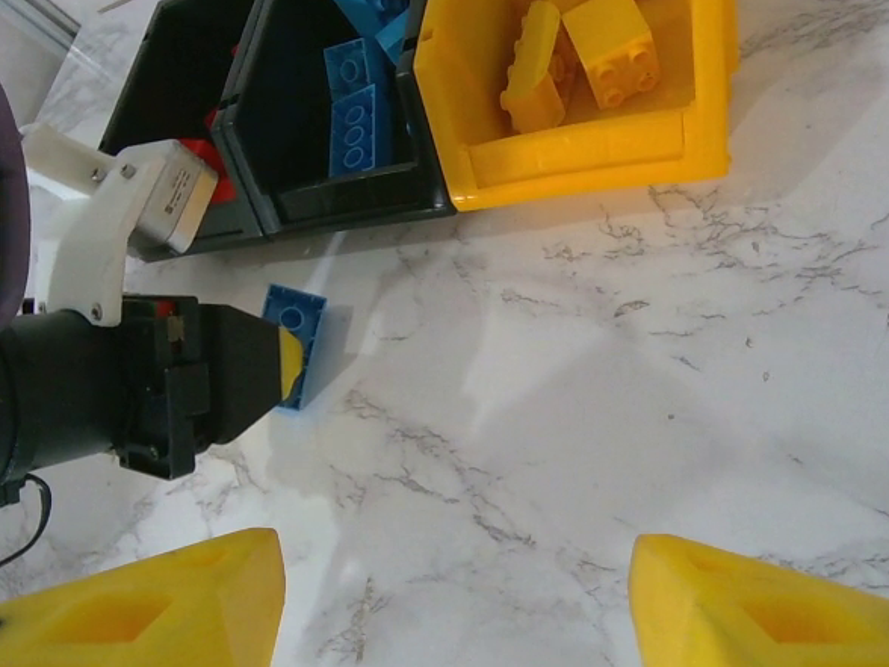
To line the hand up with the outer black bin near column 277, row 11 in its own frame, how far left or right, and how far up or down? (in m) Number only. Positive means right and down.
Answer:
[-0.105, -0.098]
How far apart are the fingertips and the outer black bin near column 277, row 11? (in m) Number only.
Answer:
0.346
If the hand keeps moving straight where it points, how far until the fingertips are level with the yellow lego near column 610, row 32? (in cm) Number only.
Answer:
23.5
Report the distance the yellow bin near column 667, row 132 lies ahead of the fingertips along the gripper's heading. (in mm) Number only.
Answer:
173
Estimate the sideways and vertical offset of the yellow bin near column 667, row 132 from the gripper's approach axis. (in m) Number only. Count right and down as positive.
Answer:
[0.081, -0.047]
